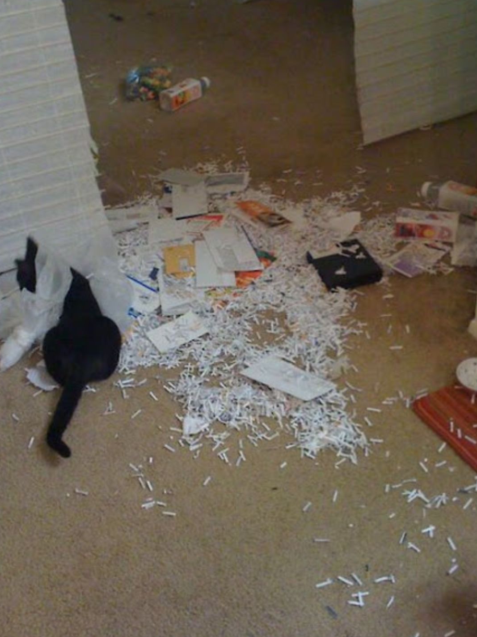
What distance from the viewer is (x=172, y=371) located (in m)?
1.67

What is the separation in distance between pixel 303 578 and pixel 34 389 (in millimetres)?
789

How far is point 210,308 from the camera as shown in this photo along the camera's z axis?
1832 millimetres

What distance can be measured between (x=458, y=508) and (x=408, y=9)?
5.26 feet

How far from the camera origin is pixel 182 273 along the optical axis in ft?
6.41

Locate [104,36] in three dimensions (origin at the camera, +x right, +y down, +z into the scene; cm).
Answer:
(-68, -143, 363)

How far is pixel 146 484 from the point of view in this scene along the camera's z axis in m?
1.43

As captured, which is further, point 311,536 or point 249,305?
point 249,305

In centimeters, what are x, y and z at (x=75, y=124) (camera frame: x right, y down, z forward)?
(-41, -49, 180)

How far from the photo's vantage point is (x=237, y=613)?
1204mm

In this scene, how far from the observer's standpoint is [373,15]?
2179mm

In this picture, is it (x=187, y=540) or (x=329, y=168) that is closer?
(x=187, y=540)

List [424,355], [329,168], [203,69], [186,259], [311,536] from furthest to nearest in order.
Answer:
[203,69], [329,168], [186,259], [424,355], [311,536]

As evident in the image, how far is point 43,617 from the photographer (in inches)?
48.4

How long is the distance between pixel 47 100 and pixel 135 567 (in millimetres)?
1119

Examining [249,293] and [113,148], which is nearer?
[249,293]

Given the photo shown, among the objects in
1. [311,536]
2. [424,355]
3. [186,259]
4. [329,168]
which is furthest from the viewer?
[329,168]

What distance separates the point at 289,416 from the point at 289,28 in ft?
8.19

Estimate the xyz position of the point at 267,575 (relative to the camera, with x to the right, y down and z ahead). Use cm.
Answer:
(5, 45, 125)

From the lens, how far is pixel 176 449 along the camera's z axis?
1490 millimetres

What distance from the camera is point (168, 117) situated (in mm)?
2795

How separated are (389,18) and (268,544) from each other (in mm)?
1672

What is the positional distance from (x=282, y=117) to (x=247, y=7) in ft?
4.42
